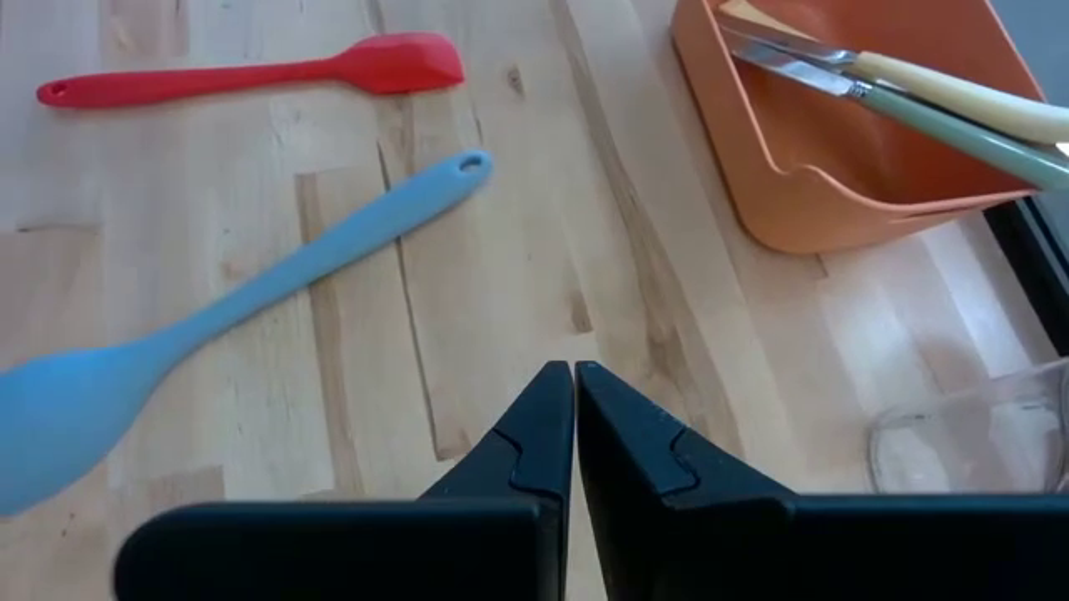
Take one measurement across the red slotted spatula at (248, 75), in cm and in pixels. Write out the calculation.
Actual span ≈ 20.7 cm
Opposite edges: (37, 93), (458, 58)
Span in pixels = √((458 - 37)² + (93 - 58)²) = 422 px
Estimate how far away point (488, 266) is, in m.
0.28
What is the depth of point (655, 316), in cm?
28.3
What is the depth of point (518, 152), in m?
0.30
